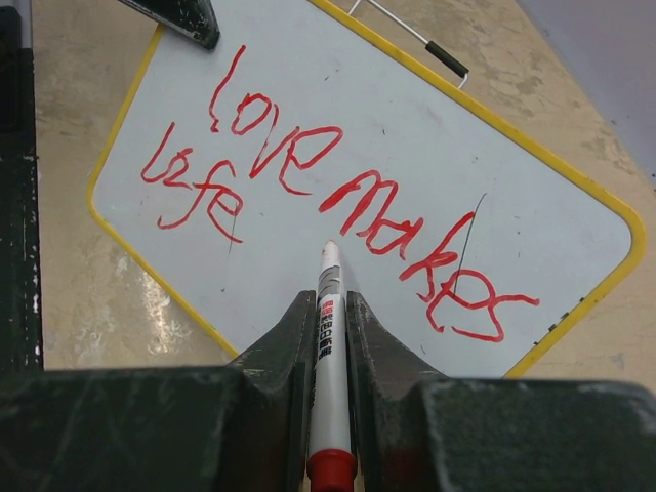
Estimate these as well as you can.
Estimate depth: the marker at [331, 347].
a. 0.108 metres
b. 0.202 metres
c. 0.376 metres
a. 0.108 metres
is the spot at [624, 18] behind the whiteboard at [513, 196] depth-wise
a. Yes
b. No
a. Yes
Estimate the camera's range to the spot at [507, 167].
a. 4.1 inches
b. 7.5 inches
b. 7.5 inches
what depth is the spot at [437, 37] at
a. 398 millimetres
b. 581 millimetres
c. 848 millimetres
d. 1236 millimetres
b. 581 millimetres
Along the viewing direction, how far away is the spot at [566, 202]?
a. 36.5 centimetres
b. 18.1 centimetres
b. 18.1 centimetres
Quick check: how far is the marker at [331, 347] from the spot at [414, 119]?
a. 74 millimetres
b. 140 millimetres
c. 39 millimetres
b. 140 millimetres
